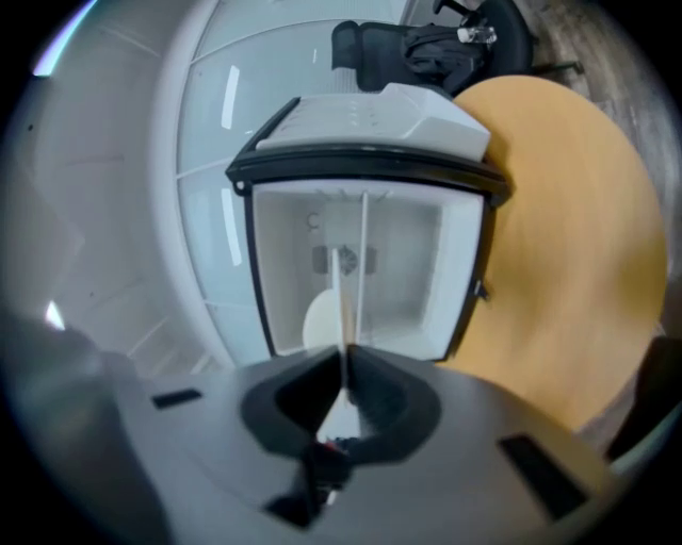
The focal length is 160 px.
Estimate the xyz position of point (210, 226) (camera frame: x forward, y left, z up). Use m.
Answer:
(0.951, 0.958, 0.314)

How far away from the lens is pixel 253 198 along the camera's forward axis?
0.247 meters

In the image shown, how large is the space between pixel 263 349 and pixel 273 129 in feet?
5.536

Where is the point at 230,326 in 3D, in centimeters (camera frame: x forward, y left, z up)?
(131.2, 107.5, -54.5)

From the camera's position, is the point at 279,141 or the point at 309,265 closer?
the point at 279,141

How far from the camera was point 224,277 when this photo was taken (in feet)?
3.628

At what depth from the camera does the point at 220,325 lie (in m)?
1.329

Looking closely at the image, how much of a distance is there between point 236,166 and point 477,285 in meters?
0.477

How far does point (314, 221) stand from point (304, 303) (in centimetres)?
25.9

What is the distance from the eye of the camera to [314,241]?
473mm

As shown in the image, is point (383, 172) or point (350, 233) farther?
point (350, 233)

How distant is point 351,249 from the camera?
0.469 m

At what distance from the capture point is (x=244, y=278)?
109.2cm

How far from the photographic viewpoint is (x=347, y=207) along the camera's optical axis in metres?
0.433

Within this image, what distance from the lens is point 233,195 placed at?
86.3 centimetres

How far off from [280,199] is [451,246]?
1.252 ft

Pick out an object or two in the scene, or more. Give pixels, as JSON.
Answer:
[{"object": "plate", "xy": [323, 320]}]
